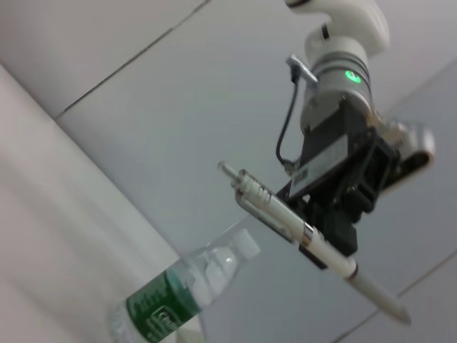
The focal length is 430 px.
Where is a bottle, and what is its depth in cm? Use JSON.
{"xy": [188, 286], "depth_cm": 45.5}
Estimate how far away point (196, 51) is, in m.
0.80
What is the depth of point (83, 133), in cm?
81.1
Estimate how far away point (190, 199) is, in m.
0.91
